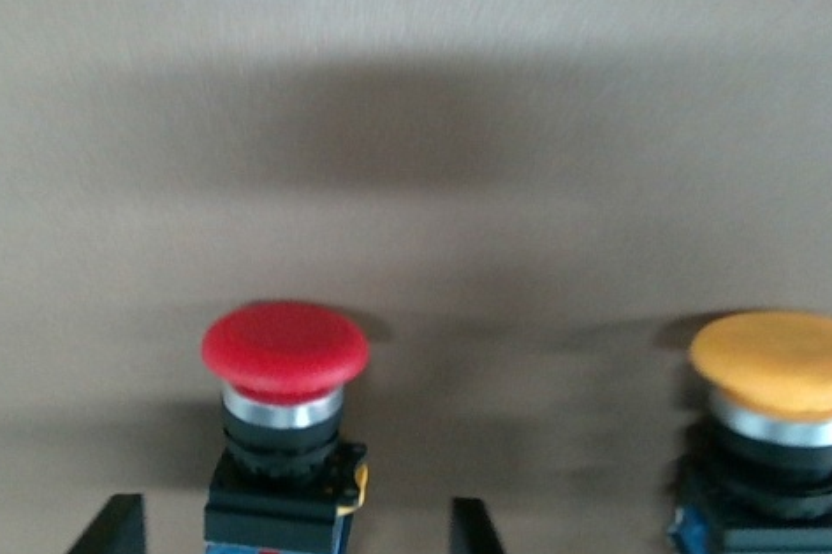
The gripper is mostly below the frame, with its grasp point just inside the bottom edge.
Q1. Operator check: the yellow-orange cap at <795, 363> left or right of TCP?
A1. Right

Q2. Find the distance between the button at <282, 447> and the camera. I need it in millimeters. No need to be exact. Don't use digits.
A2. One hundred sixty-one millimetres

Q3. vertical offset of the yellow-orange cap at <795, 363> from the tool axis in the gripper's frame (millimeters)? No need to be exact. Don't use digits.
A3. Forty-three millimetres up

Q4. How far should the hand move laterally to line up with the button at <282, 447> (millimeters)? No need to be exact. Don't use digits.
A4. Five millimetres left

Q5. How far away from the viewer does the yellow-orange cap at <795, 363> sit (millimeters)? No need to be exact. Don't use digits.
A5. One hundred forty-seven millimetres

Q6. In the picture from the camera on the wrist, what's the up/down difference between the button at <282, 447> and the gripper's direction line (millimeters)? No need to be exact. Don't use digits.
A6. Twenty millimetres up

